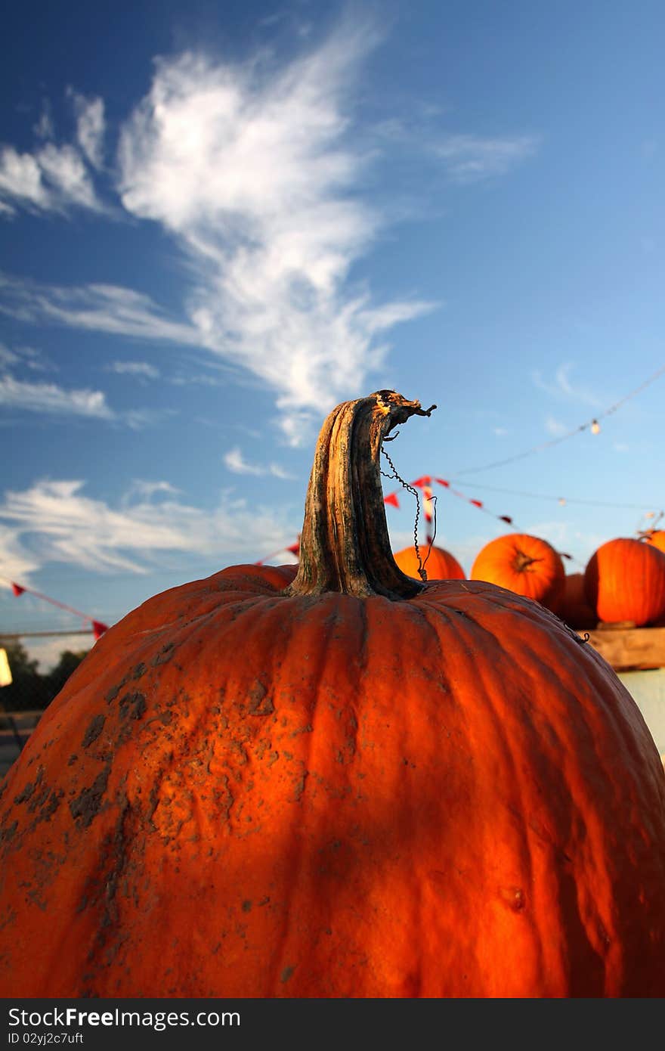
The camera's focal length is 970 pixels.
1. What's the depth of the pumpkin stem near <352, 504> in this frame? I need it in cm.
57.1
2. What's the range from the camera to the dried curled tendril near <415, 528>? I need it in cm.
61.3
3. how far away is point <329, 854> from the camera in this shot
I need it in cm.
44.4
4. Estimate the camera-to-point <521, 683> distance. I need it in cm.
49.7
